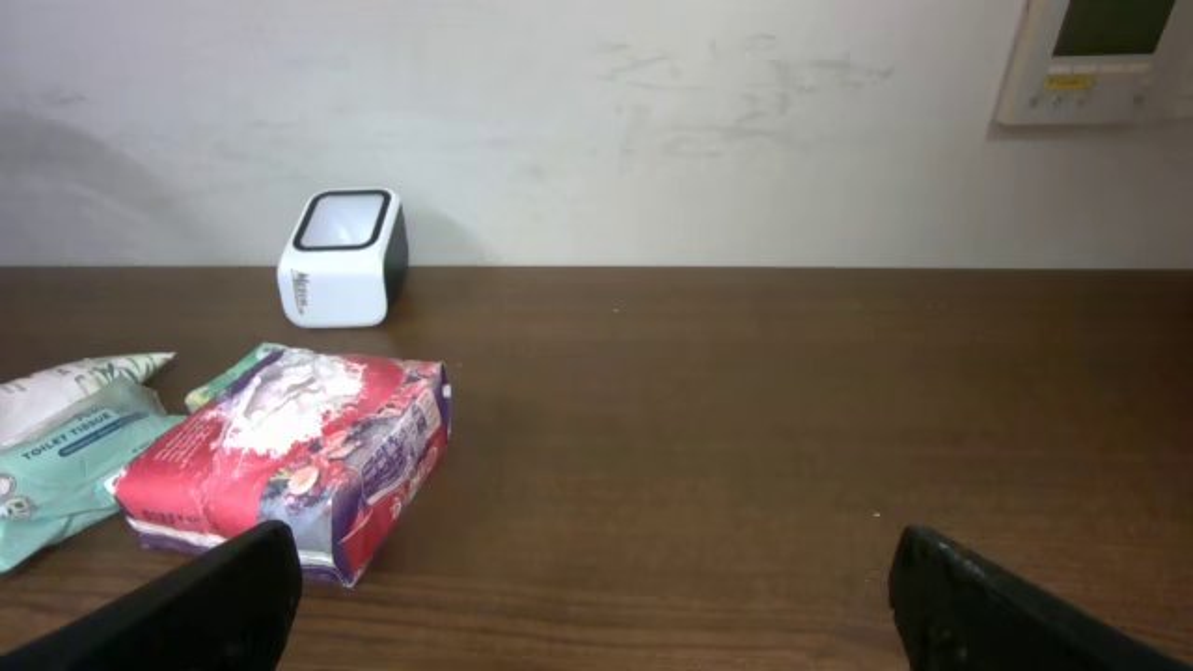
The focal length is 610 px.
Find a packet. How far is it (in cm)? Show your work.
Pixel: (84, 444)
Opposite edges: (46, 421), (103, 517)
Size in pixels = sqrt((103 - 46)**2 + (517 - 421)**2) = 112 px
Actual size ~ 6.1 cm
Depth = focal length * actual size / size in pixels = 610 * 6.1 / 112 = 33.2 cm
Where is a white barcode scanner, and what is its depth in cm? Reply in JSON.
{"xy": [345, 258], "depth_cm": 50.2}
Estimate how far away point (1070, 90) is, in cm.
52.3
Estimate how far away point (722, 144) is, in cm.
56.8
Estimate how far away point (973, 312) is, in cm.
52.6
